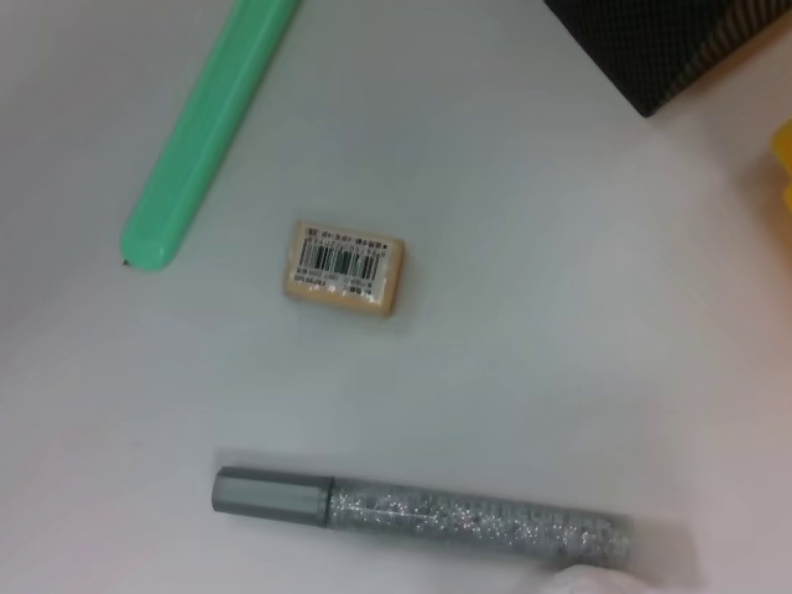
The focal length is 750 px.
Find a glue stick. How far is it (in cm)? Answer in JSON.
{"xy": [421, 514], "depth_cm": 20.0}
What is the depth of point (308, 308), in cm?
22.3
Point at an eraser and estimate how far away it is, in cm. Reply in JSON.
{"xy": [348, 265], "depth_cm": 21.3}
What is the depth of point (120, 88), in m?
0.24
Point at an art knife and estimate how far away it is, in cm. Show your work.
Pixel: (204, 137)
Opposite edges: (180, 116), (232, 141)
Span in pixels = √((232 - 180)² + (141 - 116)²) = 58 px
Real span ≈ 1.8 cm
Distance from the camera = focal length · real span / span in pixels = 750 · 1.8 / 58 = 23.3 cm
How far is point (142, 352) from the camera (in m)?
0.23
